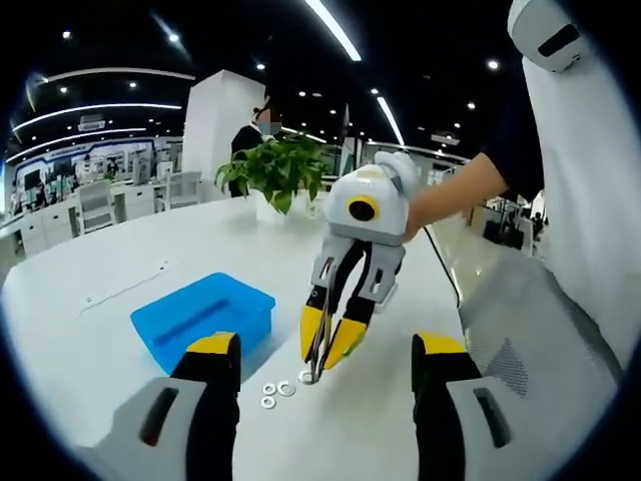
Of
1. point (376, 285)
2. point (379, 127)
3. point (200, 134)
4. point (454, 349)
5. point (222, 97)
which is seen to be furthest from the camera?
point (379, 127)

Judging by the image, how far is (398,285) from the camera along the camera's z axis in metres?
0.430

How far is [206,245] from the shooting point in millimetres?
524

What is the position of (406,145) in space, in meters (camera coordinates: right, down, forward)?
(2.307, -2.695, 5.244)

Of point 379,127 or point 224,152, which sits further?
point 379,127

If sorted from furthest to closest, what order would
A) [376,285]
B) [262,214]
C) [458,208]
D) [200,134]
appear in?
[200,134] → [262,214] → [458,208] → [376,285]

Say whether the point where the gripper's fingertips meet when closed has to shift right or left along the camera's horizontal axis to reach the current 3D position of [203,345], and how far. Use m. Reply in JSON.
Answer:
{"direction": "left", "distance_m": 0.064}

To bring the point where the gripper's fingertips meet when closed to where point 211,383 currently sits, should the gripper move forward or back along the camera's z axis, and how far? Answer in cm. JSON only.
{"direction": "back", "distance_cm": 5.6}

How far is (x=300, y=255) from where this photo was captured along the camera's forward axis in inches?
21.17

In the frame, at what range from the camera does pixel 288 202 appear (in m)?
0.671

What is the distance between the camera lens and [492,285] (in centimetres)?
30.1

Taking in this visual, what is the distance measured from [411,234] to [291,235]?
467 mm

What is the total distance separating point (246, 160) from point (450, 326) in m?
0.734

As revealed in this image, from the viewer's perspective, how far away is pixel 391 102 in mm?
3671

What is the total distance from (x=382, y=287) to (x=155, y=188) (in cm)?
291.1

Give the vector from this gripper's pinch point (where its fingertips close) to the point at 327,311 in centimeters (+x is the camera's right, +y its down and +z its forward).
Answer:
(-0.1, 0.2, 6.1)

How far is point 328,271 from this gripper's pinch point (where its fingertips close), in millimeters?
91

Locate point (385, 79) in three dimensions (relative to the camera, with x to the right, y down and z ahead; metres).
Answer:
(1.068, -2.849, 2.821)

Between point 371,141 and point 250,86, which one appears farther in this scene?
point 371,141

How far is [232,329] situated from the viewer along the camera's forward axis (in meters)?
0.257

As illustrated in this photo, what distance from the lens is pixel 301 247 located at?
59.1cm

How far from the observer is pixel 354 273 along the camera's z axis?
478mm

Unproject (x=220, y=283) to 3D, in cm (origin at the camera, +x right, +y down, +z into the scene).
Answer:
(-16.2, 6.6, 29.8)

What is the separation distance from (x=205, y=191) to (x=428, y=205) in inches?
132.05

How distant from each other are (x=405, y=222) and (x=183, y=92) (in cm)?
505.6

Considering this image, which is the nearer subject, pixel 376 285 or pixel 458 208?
pixel 376 285

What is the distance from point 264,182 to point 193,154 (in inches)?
126.43
